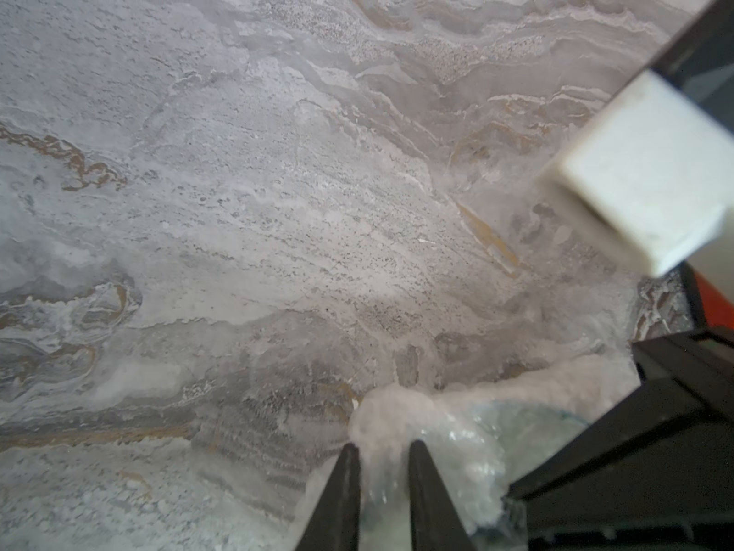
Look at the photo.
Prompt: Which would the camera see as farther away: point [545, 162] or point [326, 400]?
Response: point [545, 162]

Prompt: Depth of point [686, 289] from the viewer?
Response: 7.0 inches

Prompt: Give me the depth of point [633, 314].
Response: 6.8 inches

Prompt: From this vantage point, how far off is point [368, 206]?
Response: 6.7 inches

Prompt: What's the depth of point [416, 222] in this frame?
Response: 6.7 inches

